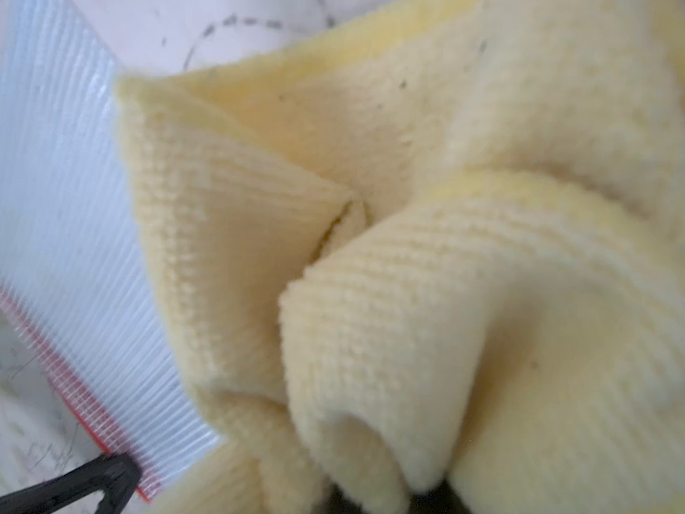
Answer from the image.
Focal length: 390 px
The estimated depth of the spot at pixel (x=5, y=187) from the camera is 17.7 centimeters.
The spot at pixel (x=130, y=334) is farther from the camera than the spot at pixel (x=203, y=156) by 11.0 centimeters.
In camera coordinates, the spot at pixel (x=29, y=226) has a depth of 18.0 centimeters.
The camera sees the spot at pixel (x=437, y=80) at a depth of 6.2 centimeters.
